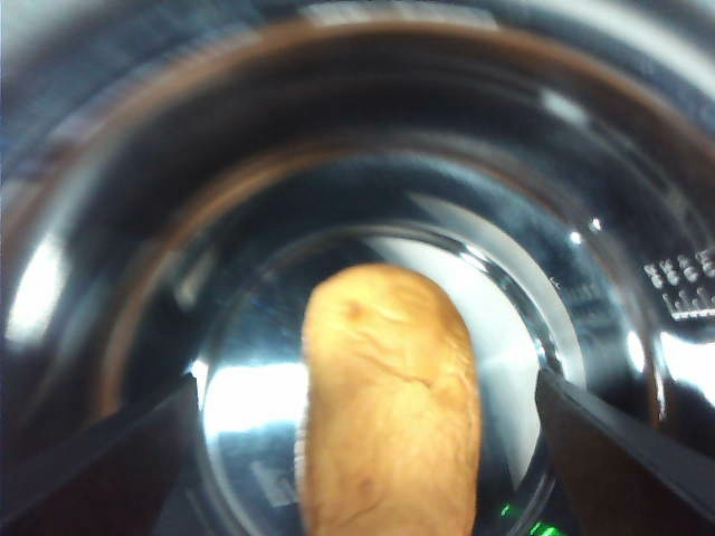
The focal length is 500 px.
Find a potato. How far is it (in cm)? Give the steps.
Position in the image: (388, 446)
Edges: (308, 399), (478, 399)
Span in pixels = 478 - 308 = 170 px
Real span ≈ 4.5 cm
Depth = focal length * real span / span in pixels = 500 * 4.5 / 170 = 13.2 cm
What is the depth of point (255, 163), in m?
0.162
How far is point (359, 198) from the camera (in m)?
0.180
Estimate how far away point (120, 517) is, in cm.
8.4
